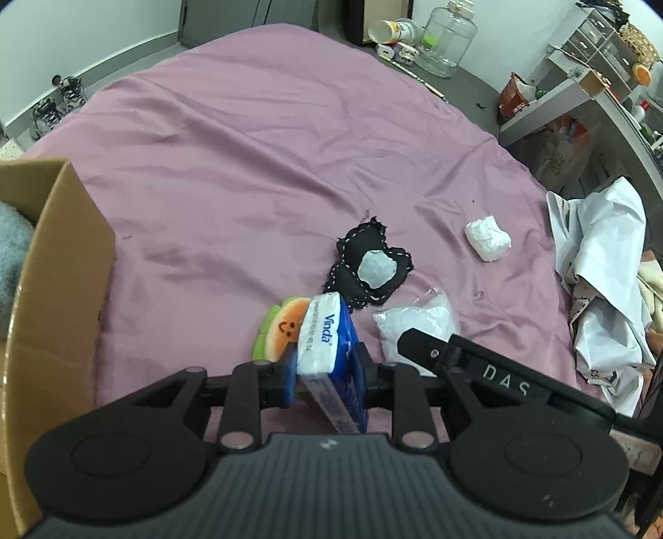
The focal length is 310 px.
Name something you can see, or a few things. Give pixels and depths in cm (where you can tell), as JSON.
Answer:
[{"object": "purple bed sheet", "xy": [249, 174], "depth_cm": 24.1}, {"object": "orange plush toy", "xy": [281, 327], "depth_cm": 17.0}, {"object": "cardboard box", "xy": [50, 299]}]

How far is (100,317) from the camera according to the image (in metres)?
0.16

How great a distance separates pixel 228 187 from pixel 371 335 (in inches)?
6.21

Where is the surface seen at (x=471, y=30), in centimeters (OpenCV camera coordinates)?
(33.1, -56.7, 48.1)

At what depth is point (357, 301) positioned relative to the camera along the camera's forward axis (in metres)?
0.21

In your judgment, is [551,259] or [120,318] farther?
[551,259]

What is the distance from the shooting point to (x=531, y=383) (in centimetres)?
9.9

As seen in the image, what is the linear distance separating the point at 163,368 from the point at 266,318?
7.3cm

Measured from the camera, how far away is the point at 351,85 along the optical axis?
0.35m

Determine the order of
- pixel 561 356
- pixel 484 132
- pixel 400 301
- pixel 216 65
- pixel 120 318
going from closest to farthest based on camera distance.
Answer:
pixel 120 318 < pixel 400 301 < pixel 561 356 < pixel 216 65 < pixel 484 132

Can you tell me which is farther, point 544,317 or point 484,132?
point 484,132

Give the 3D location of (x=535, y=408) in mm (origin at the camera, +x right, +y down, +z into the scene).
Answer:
(54, 34, 62)

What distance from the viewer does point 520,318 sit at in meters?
0.26

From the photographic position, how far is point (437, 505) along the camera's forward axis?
1.59 inches

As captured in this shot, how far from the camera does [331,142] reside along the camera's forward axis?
289mm

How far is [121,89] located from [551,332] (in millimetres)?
537

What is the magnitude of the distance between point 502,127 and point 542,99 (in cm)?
15.8

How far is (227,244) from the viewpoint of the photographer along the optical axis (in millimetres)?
209
